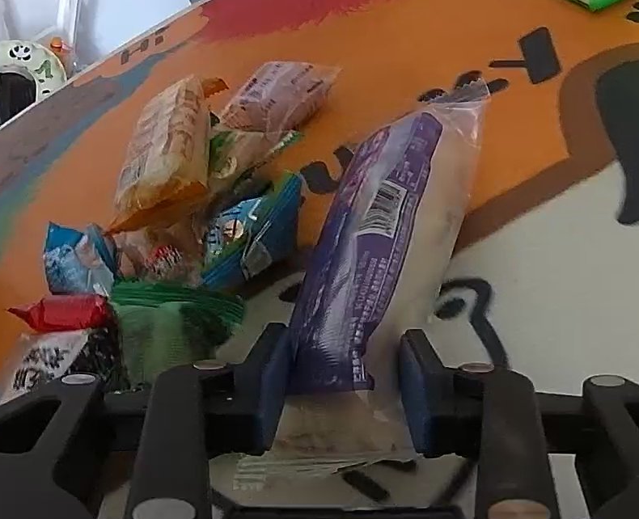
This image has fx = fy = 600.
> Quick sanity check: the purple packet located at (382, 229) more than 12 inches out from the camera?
no
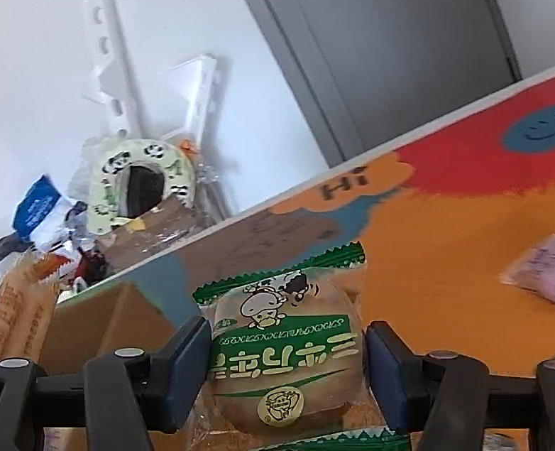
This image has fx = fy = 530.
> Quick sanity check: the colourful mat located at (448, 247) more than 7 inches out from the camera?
yes
